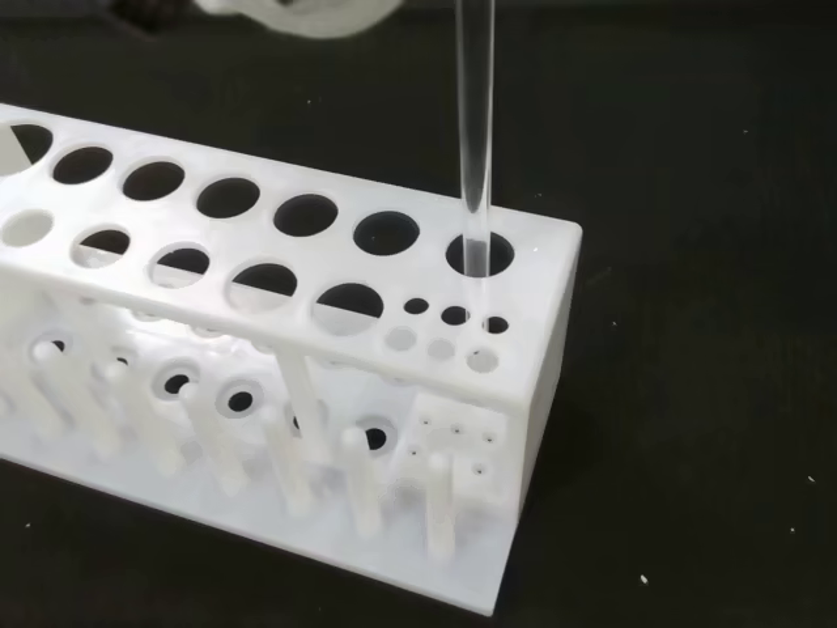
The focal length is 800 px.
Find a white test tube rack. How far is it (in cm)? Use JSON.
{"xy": [280, 327], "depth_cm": 23.2}
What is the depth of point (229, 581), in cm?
27.9
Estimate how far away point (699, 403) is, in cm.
31.3
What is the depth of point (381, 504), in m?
0.287
